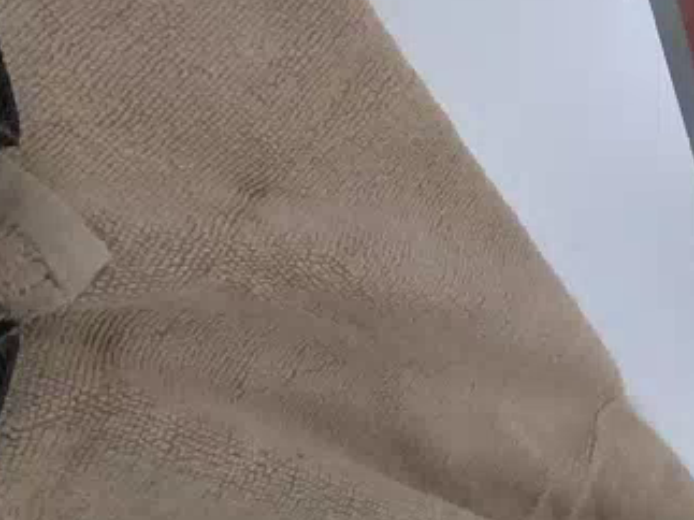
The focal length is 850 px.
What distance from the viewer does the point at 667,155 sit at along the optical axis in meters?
0.418

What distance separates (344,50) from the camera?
0.840ft

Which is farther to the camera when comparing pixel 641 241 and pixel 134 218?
pixel 641 241

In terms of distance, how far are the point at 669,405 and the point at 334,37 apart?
0.278m

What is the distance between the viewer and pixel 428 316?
287mm

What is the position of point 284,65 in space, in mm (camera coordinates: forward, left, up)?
(246, 18, 57)

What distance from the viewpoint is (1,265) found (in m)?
0.193

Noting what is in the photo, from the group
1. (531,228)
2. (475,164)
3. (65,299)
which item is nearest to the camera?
(65,299)

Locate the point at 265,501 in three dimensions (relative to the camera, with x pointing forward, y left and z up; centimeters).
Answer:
(24.7, 2.4, -7.0)

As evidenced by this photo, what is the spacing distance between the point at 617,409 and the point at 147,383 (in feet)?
0.717

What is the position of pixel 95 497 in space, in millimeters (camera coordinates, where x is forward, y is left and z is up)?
(221, 66, -63)

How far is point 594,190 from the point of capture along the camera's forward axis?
0.378m

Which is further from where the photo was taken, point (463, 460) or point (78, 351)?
point (463, 460)

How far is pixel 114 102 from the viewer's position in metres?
0.218

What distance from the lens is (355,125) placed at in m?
0.264

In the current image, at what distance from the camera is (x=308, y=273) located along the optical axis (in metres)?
0.253

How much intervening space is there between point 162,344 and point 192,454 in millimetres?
31

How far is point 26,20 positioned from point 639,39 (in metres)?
0.294

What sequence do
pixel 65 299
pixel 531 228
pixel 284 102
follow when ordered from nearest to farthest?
pixel 65 299, pixel 284 102, pixel 531 228

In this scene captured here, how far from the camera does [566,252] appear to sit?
0.367 meters

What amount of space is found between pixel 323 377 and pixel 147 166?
8.7 cm

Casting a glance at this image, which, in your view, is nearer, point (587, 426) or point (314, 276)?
point (314, 276)

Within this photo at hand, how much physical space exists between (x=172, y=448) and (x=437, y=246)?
11.2 centimetres
